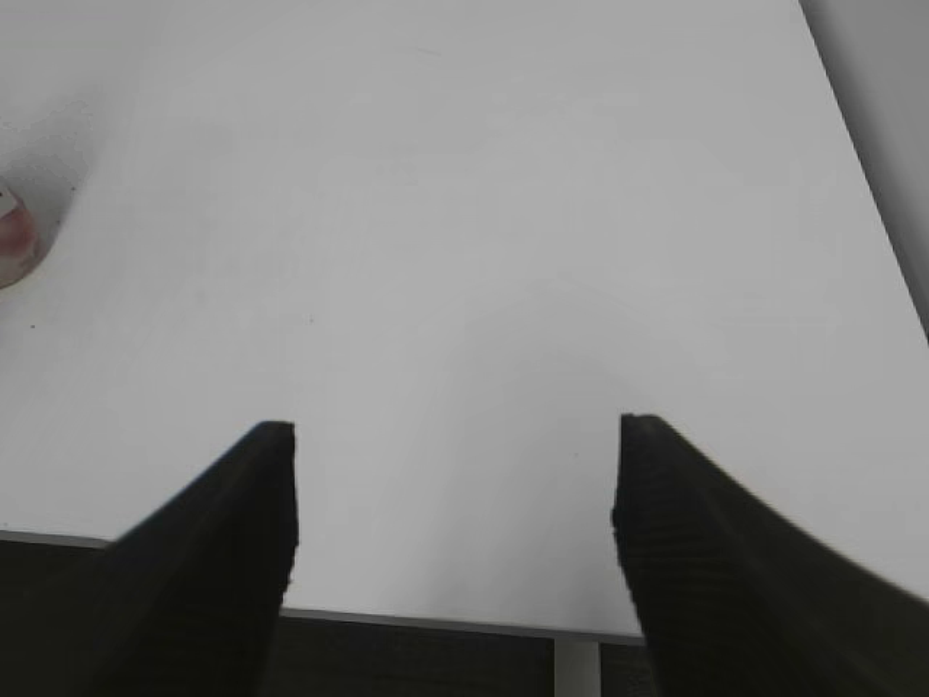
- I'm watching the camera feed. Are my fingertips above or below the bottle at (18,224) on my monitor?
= below
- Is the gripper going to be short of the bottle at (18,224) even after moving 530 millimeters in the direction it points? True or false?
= false
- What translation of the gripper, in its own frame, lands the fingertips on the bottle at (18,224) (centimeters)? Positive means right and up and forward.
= [-24.4, -4.4, 29.9]
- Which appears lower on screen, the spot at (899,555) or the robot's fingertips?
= the spot at (899,555)
